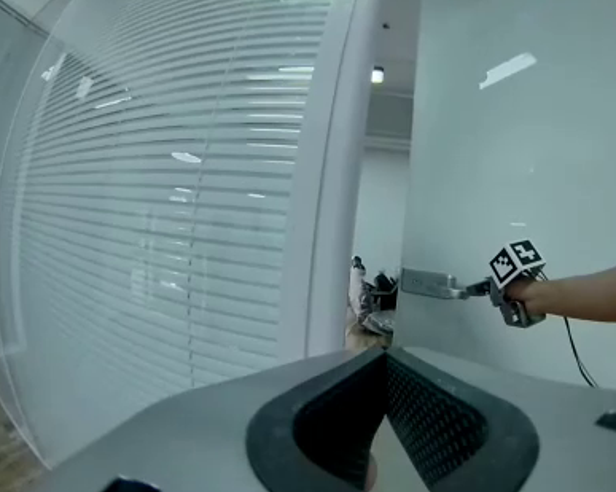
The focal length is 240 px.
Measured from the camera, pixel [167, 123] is 42.5 centimeters away.
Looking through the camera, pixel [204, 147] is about 40.0 centimeters away.
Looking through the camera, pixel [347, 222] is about 34.0 centimeters away.
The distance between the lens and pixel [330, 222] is 33.5 centimeters.
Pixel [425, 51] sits 73.7 centimeters from the camera.
